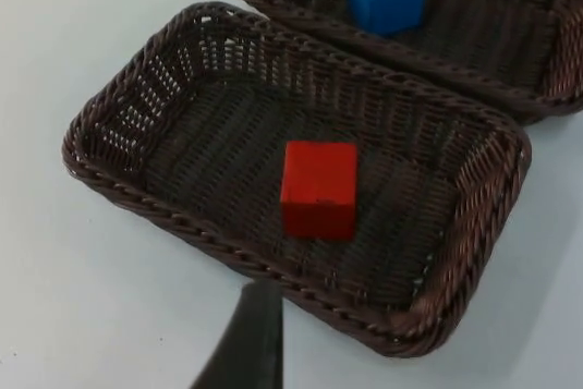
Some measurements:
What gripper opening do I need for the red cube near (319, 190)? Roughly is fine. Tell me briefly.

The physical width of the red cube near (319, 190) comes out to 49 millimetres.

